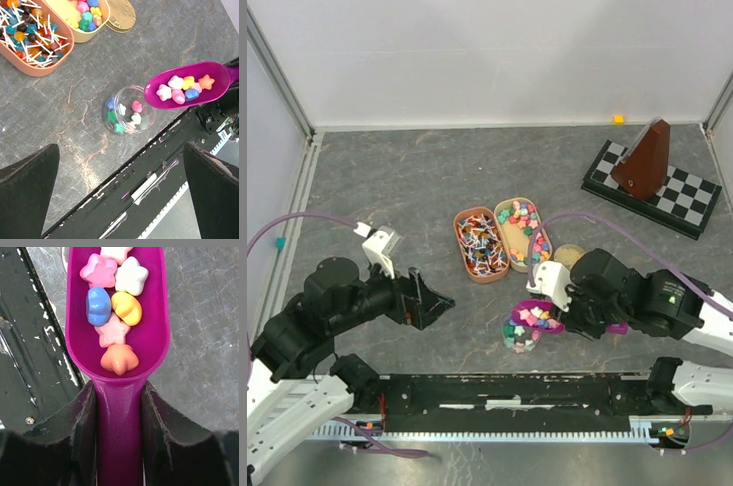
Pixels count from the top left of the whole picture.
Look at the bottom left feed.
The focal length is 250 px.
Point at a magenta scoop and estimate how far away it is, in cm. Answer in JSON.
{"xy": [150, 327], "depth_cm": 15.0}
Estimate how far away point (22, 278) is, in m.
0.282
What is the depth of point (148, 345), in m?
0.146
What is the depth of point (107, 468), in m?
0.115
